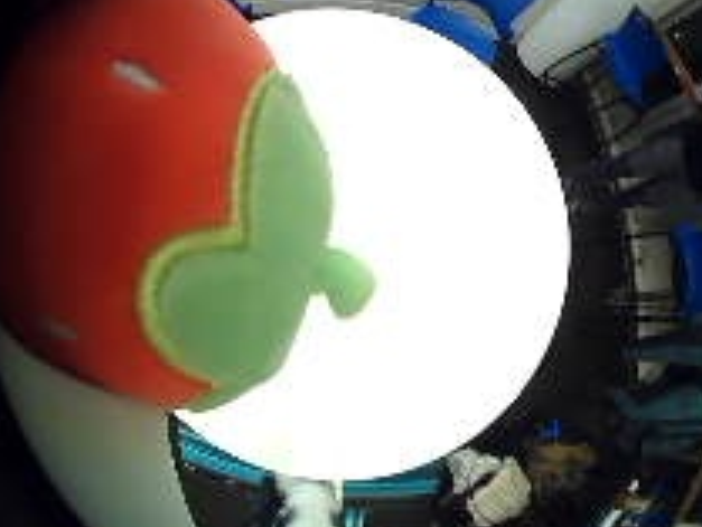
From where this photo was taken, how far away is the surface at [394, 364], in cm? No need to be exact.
From the viewpoint of this photo, the surface at [394, 364] is 44 cm away.
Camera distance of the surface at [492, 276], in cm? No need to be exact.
Along the camera's viewing axis, the surface at [492, 276] is 46 cm out.
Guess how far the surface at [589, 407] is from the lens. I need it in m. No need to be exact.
The surface at [589, 407] lies at roughly 1.14 m from the camera.
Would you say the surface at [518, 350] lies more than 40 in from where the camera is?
no
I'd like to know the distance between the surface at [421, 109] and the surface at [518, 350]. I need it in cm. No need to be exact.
distance from the surface at [421, 109] to the surface at [518, 350] is roughly 58 cm
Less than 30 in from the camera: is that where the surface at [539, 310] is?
yes
